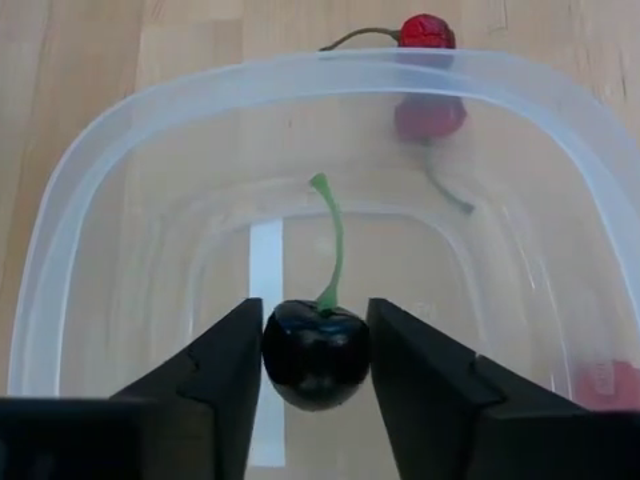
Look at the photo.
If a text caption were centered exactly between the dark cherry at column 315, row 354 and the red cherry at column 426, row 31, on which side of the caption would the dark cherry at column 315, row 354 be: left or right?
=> left
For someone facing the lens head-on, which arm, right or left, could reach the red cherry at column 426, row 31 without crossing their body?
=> left
